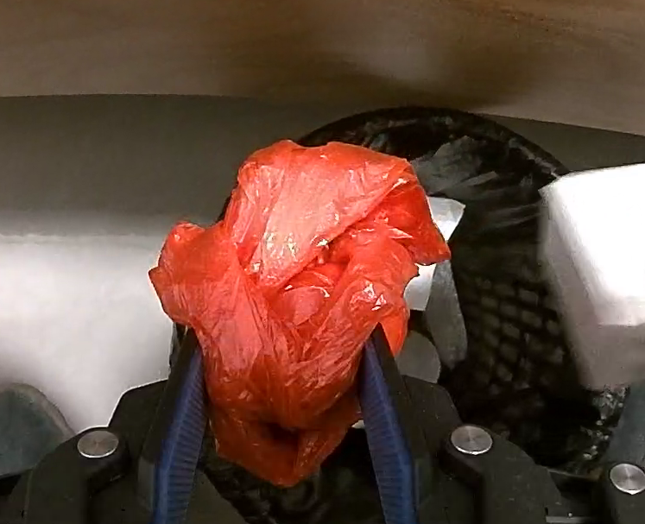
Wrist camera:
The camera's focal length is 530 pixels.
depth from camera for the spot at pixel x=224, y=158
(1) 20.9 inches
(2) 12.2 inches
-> 1
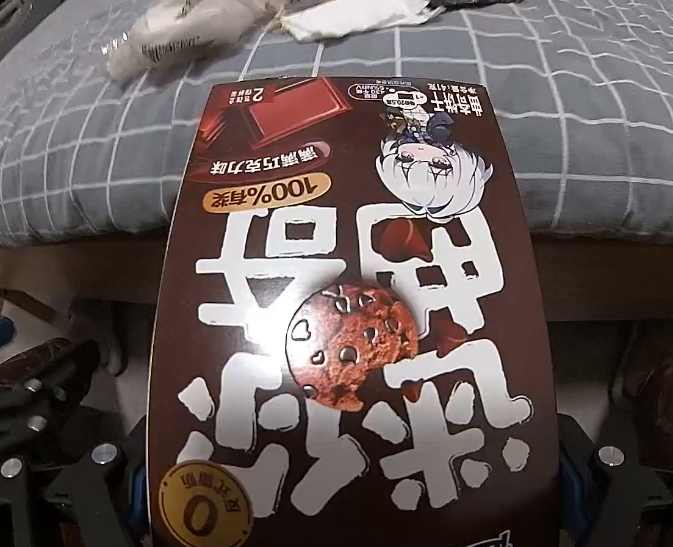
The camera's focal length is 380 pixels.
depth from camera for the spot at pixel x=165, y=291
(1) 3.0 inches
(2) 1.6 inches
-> 1
